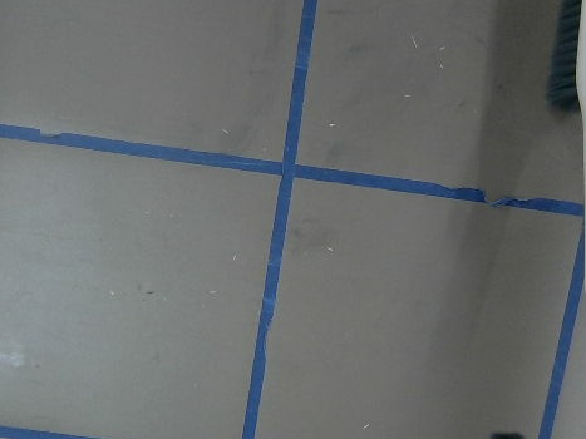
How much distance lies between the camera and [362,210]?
45.4 centimetres

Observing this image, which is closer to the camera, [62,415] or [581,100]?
[581,100]

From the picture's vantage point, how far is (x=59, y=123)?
1.428 ft

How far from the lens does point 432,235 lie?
0.459 meters

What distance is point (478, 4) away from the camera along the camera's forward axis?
446 mm

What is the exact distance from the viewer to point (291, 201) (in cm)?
45.0

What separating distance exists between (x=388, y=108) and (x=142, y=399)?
29.9 cm

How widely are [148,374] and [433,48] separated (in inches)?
13.16

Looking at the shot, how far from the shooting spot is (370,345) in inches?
18.26

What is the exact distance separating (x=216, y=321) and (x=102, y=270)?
98 millimetres

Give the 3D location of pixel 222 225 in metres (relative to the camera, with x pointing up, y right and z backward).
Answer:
(-0.004, -0.054, -0.449)

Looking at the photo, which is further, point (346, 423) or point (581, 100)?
point (346, 423)

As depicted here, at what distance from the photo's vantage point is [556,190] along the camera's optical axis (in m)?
0.461

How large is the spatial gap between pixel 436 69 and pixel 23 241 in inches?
13.45

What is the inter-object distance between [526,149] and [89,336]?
369 mm

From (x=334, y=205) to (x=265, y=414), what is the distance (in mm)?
177

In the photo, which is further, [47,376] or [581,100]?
[47,376]

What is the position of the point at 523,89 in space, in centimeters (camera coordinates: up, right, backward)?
(9.8, 17.4, -45.3)

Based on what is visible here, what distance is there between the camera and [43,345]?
1.474 feet

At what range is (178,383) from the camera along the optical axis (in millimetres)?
458

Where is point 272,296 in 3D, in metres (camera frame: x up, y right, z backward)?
(-0.061, -0.016, -0.456)
